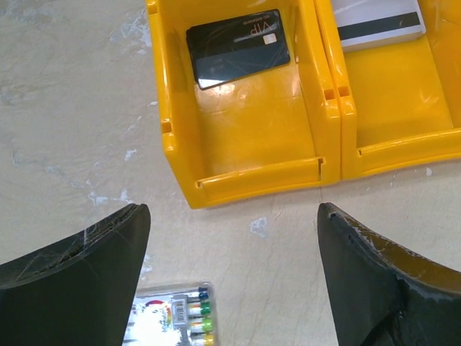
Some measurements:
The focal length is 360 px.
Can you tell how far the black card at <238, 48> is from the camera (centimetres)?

Roughly 32.4 centimetres.

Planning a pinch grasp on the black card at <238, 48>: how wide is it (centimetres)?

Roughly 5.6 centimetres.

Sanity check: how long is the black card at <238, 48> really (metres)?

Roughly 0.087 metres.

